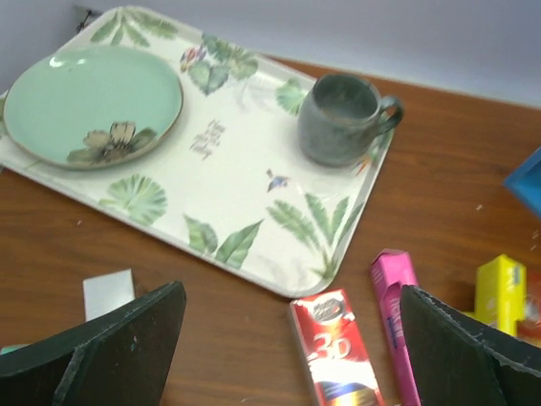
Starting at the middle of the photo, does the path to the pink carton at (392, 267) head away from or towards the right border? Return JSON.
=> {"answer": "towards"}
Which image half, right or left, should the arm drop a lid in so it is on the other side from the part of the green plate at (92, 107)? Return JSON.
=> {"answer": "right"}
If the image were rotated 180 degrees, which side would the pink carton at (392, 267) be on, right or left? Return JSON.
=> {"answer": "left"}
